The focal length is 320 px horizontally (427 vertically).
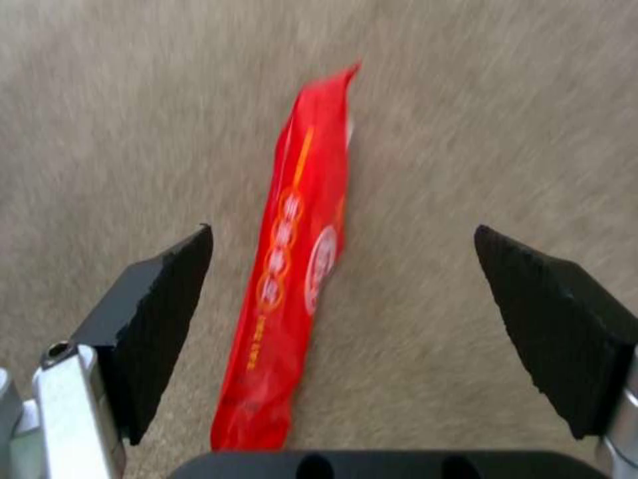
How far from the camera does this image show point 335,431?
0.184 metres

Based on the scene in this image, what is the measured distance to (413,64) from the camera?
0.866 feet

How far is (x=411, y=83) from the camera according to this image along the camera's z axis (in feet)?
0.847

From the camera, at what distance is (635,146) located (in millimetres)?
221

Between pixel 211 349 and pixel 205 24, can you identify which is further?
pixel 205 24

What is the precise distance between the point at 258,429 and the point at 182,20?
0.293 m

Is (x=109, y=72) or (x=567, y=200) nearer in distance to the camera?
(x=567, y=200)

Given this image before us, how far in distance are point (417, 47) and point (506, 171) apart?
0.108 m

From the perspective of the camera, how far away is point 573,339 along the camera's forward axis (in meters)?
0.078

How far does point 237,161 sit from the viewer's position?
251mm

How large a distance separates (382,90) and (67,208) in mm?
262

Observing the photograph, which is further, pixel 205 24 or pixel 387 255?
pixel 205 24

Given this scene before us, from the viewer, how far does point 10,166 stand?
0.275m

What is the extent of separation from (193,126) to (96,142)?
0.282 ft

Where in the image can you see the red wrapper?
(292, 267)

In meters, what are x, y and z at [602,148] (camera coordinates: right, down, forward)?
(0.199, -0.048, 0.223)

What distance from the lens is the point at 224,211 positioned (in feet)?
0.780

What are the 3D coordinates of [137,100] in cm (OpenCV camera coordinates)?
(-16.1, -9.2, 28.3)
